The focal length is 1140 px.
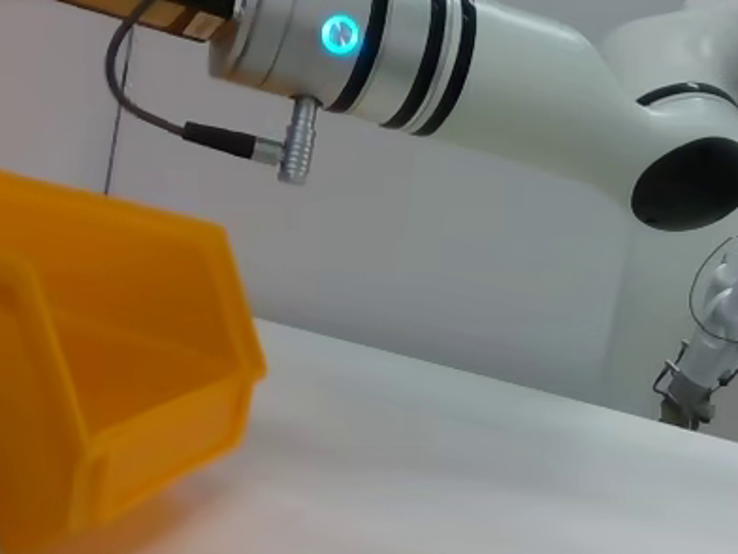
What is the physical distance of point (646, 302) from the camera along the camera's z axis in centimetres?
247.6

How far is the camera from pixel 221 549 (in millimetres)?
494

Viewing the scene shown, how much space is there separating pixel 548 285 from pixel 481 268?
0.051 m

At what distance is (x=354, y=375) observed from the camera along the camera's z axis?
2.503 ft

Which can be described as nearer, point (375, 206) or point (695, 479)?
point (695, 479)

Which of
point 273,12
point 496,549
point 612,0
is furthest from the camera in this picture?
point 612,0

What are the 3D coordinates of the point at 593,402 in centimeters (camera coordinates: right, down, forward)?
(16.5, 9.2, 84.4)

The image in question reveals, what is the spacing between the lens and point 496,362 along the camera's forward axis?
0.855 metres

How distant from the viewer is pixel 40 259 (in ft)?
1.828

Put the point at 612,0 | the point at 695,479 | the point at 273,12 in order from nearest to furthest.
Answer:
the point at 273,12
the point at 695,479
the point at 612,0

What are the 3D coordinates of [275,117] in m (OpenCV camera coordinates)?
(-0.070, -0.120, 0.859)

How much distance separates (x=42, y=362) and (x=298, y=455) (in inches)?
8.82

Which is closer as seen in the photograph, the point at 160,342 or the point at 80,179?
the point at 160,342

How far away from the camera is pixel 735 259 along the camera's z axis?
1.948 meters

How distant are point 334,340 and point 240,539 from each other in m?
0.345

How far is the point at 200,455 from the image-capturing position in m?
0.505

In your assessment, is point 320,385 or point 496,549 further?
point 320,385

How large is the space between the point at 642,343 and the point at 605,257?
172.3 cm

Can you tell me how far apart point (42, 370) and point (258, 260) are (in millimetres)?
470

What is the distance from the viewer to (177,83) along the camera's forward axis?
0.869 meters

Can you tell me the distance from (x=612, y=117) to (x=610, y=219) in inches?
11.69

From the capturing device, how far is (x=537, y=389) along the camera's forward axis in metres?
0.849

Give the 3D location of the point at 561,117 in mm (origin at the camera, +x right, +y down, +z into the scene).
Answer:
(89, -73, 522)
